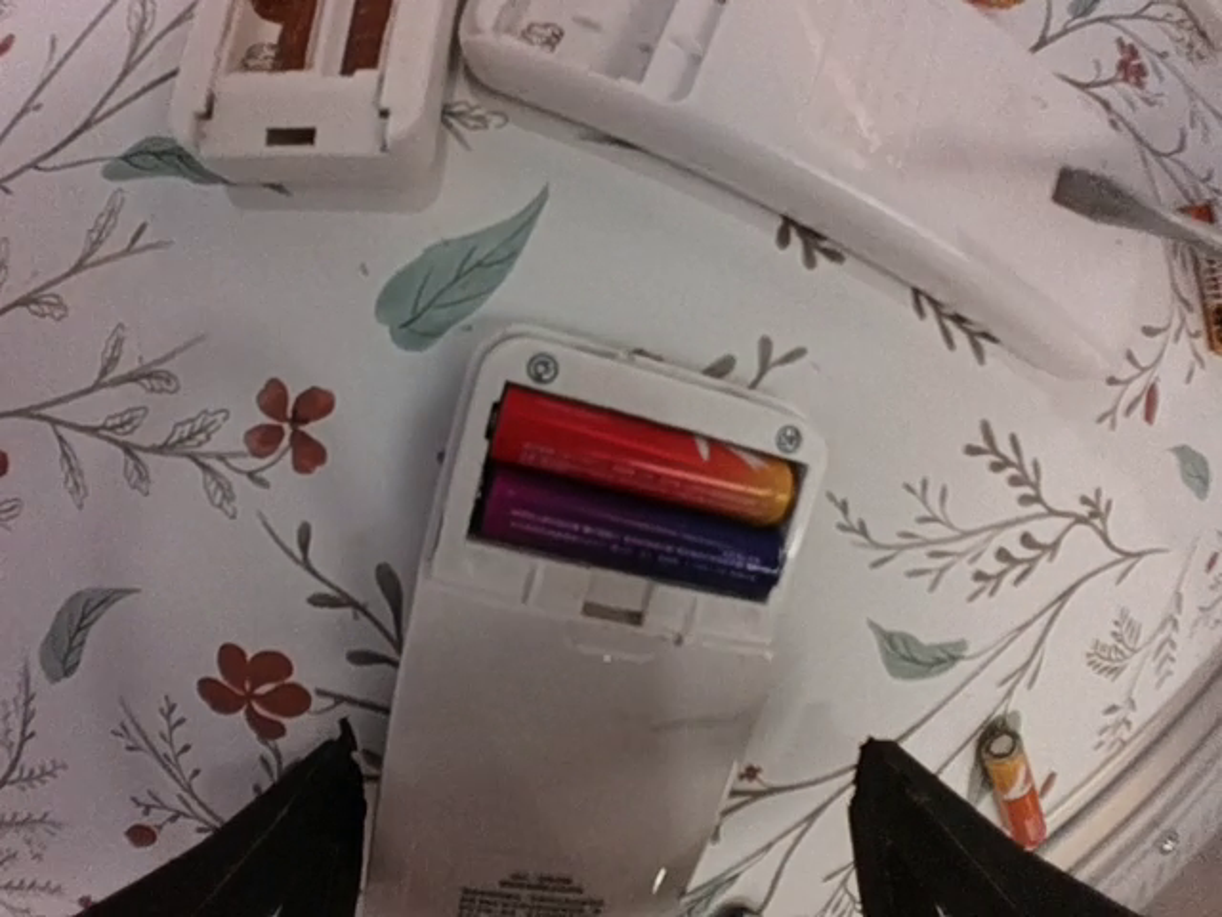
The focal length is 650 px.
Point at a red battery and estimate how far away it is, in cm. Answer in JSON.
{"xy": [548, 434], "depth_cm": 8.4}
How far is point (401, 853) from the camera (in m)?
0.09
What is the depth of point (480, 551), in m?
0.08
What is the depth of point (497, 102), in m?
0.09
